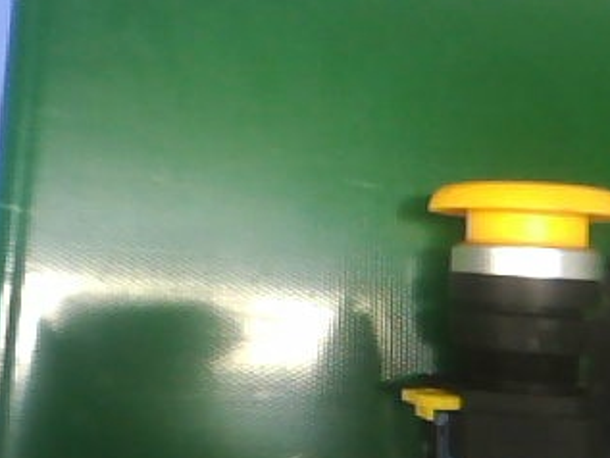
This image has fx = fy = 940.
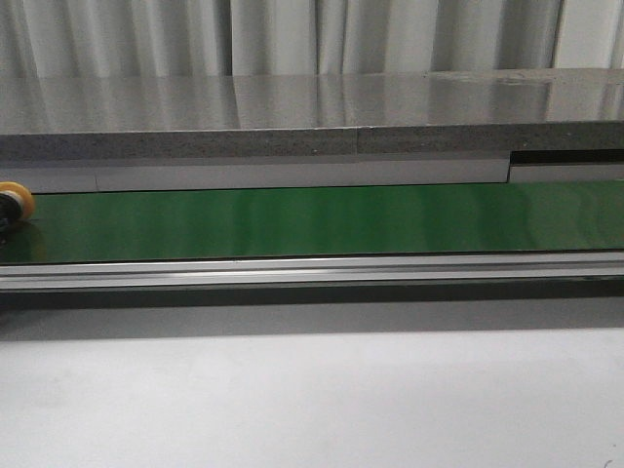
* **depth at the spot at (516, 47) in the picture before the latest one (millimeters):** 222
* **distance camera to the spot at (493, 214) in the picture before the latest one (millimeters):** 197
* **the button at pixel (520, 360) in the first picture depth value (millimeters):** 190
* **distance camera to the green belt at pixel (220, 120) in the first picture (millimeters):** 211
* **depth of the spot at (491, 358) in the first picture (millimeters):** 194
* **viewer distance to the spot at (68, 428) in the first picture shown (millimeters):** 199
